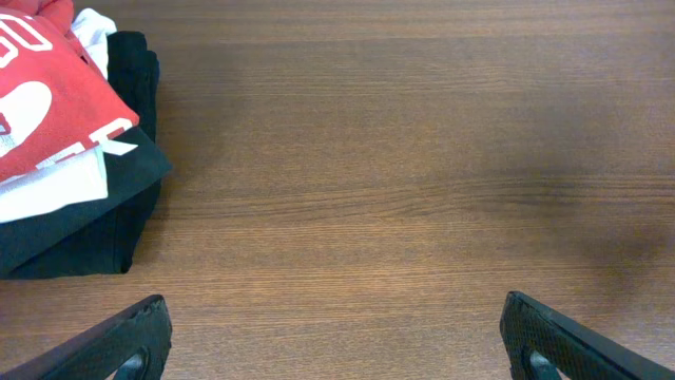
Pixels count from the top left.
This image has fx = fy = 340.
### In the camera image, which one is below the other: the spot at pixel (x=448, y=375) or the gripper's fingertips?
the spot at pixel (x=448, y=375)

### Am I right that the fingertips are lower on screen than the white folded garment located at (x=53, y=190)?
yes

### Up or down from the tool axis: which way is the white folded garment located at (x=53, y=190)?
down

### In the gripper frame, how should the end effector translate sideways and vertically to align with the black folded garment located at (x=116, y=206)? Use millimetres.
left by 197 mm, down by 73 mm

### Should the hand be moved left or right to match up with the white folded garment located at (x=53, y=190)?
left

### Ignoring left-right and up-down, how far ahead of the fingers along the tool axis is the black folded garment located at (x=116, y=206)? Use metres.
approx. 0.193 m

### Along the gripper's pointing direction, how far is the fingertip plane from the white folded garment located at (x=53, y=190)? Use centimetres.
approx. 16.6 cm

